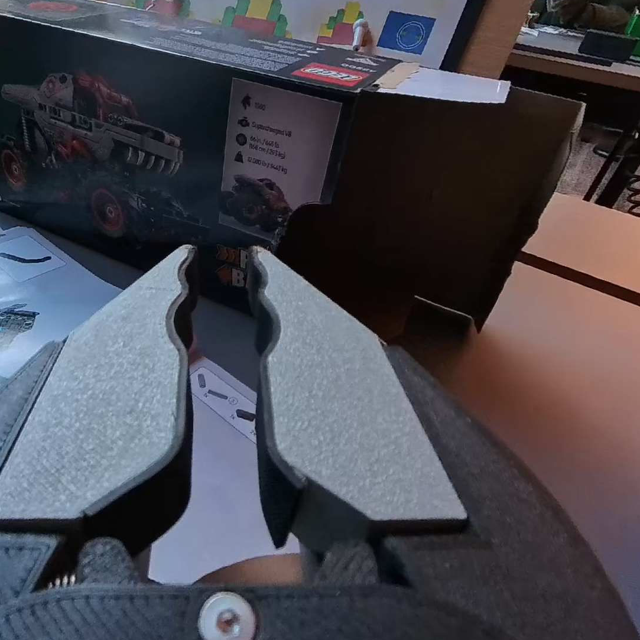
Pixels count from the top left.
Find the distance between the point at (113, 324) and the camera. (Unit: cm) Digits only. 9.3
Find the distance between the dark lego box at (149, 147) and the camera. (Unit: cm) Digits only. 24.8
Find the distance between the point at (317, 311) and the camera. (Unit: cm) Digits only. 10.7
